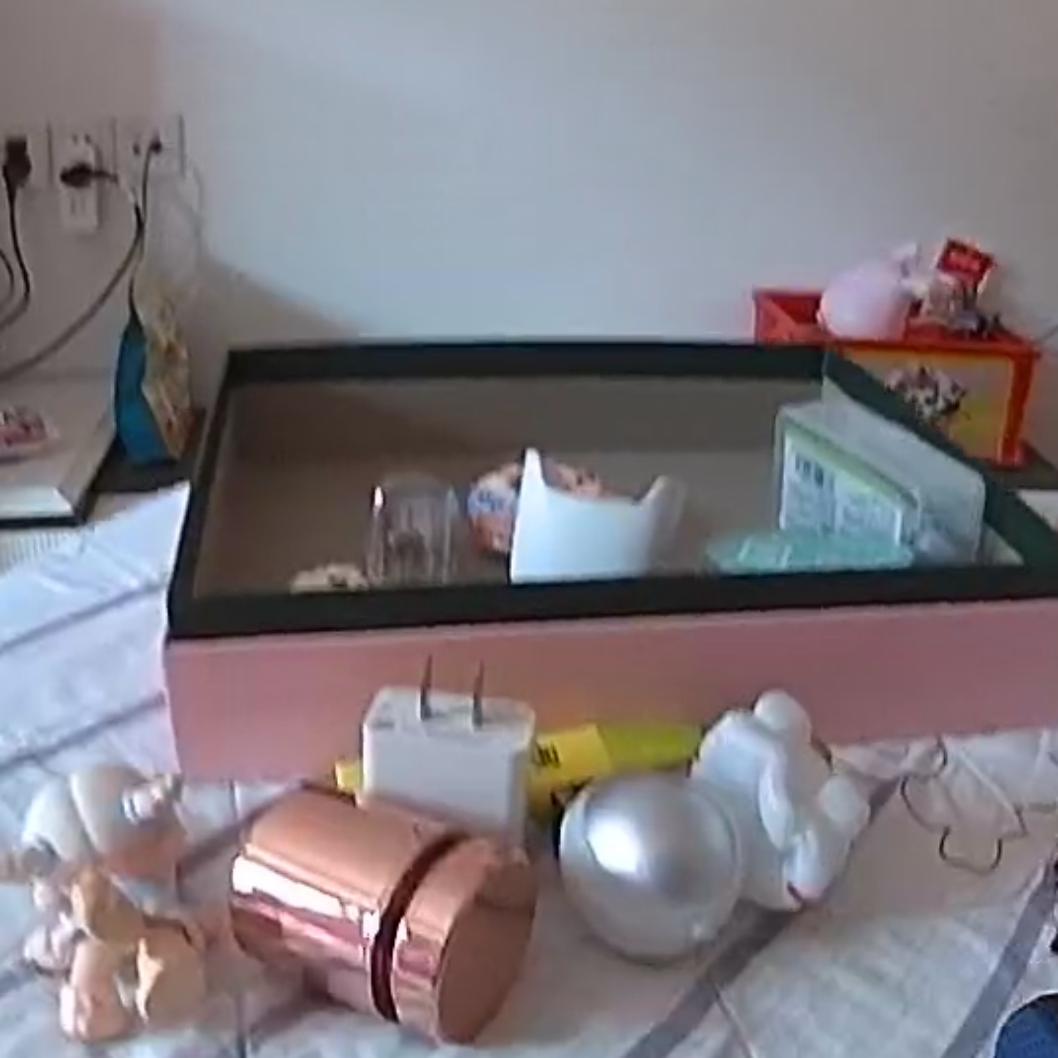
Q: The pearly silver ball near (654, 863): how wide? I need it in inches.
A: 1.7 in.
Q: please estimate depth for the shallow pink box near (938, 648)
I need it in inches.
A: 13.9 in.
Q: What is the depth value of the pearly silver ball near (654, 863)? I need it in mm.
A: 273 mm.
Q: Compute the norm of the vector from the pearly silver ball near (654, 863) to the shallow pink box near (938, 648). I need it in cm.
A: 13.6 cm.
